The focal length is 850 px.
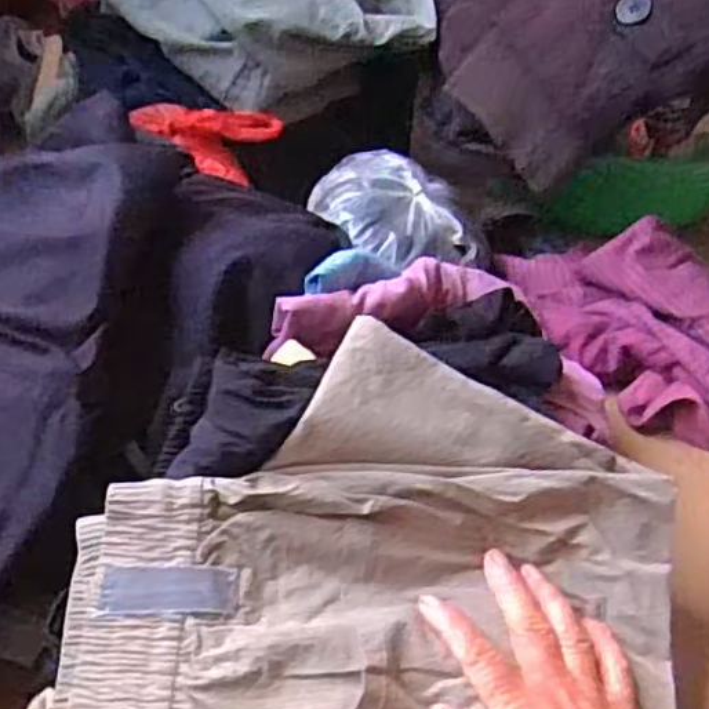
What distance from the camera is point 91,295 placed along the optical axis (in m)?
0.474

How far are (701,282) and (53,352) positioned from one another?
492mm

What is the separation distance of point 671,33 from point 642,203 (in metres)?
0.229

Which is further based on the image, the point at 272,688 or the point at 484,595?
the point at 484,595

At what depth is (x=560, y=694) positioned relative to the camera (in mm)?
399

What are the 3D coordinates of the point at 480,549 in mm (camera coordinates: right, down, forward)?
(67, 104, 454)

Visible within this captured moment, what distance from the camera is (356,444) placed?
0.428 meters

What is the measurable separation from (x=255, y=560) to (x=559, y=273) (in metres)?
0.432

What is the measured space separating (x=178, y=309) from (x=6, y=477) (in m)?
0.139

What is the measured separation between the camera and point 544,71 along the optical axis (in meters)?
0.671

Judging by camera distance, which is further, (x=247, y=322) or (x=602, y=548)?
(x=247, y=322)

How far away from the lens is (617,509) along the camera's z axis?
1.533 ft

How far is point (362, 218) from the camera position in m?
0.669

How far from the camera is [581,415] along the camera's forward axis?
56.1cm

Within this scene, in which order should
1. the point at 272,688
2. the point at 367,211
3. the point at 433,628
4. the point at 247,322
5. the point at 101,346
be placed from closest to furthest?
the point at 272,688
the point at 433,628
the point at 101,346
the point at 247,322
the point at 367,211

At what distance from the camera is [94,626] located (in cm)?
38.7

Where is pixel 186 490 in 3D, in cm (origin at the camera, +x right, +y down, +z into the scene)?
(-8.2, 6.6, 41.2)

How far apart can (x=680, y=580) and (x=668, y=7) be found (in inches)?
16.44

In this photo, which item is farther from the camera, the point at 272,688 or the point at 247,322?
the point at 247,322

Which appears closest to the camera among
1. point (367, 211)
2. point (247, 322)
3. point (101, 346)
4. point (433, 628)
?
point (433, 628)

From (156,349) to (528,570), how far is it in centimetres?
24.9

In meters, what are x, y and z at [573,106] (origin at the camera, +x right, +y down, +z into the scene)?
(0.167, -0.189, 0.655)

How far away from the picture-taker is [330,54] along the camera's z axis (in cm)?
75.7
